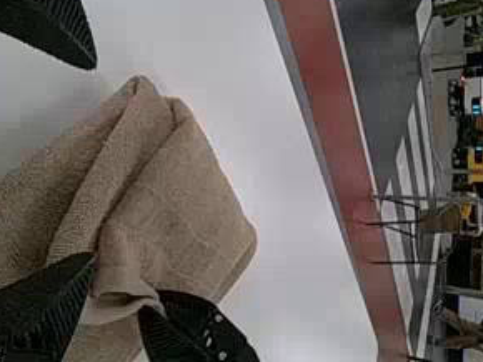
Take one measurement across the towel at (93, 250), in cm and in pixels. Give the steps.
Physical span ≈ 12.3 cm
Opposite edges: (26, 161), (139, 310)
Span in the image = √((139 - 26)² + (310 - 161)²) = 187 px
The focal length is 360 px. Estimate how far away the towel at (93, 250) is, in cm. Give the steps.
Depth = focal length × physical span / span in the image = 360 × 12.3 / 187 = 23.7 cm
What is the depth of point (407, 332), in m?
4.499
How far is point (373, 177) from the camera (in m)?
3.555
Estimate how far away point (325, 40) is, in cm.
275.7
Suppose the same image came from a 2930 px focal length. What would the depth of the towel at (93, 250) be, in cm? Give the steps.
Depth = focal length × physical span / span in the image = 2930 × 12.3 / 187 = 192.7 cm
